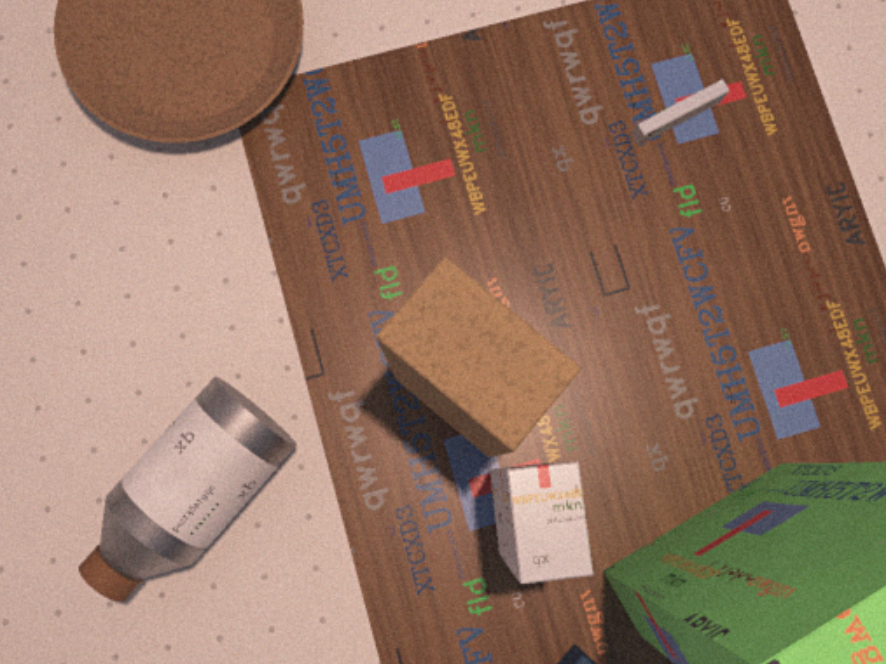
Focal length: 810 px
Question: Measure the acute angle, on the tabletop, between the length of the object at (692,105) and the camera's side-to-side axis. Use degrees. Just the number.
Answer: 28

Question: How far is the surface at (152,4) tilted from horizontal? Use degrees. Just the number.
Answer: 0

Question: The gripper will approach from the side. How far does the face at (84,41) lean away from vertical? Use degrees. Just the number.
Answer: 52

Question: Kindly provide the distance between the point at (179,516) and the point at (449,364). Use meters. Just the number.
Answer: 0.182

